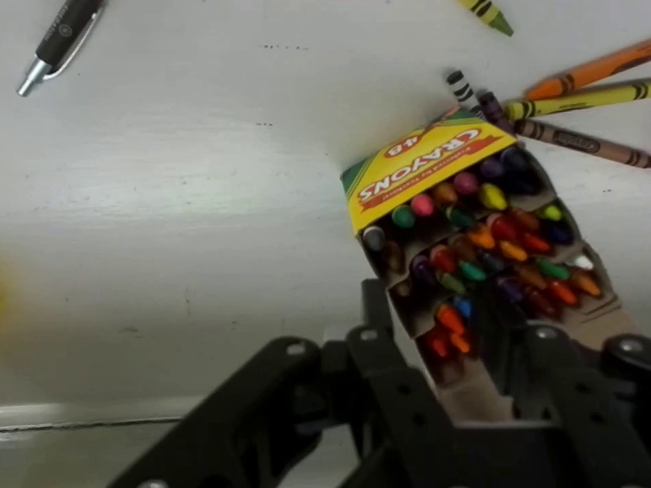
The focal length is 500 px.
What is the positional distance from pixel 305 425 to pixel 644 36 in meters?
0.262

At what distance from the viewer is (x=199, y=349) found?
1.055ft

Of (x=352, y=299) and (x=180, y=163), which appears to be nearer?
(x=180, y=163)

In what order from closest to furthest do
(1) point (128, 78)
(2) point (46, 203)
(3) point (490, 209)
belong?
(3) point (490, 209) → (1) point (128, 78) → (2) point (46, 203)

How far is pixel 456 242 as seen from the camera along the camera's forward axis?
18.5cm

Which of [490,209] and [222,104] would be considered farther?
[222,104]

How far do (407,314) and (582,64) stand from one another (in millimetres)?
173

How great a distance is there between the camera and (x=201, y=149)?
268mm

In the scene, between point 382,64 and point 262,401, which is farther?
point 382,64

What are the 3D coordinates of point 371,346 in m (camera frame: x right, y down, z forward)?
(0.011, 0.025, 0.121)

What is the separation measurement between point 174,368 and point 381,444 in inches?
10.32

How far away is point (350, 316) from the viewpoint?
31.6 centimetres

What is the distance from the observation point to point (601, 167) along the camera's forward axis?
28.1 cm

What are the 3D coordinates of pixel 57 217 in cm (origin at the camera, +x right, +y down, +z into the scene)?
(-14.8, -1.5, 28.1)

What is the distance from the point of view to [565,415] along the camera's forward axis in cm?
8.9

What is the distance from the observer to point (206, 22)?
243 millimetres

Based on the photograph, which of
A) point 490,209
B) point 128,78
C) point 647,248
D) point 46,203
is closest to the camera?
point 490,209

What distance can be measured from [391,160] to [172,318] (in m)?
0.169

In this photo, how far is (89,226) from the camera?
0.931ft

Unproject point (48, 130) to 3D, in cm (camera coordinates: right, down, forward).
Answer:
(-14.2, -5.8, 26.1)

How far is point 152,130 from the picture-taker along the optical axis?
263mm

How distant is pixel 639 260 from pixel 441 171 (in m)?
0.196

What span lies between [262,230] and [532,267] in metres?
0.159
